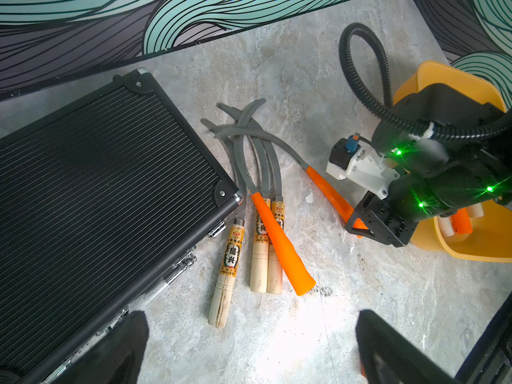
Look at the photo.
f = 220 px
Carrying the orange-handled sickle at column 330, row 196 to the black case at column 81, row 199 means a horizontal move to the left in the frame.
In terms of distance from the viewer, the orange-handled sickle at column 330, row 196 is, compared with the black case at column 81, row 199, farther.
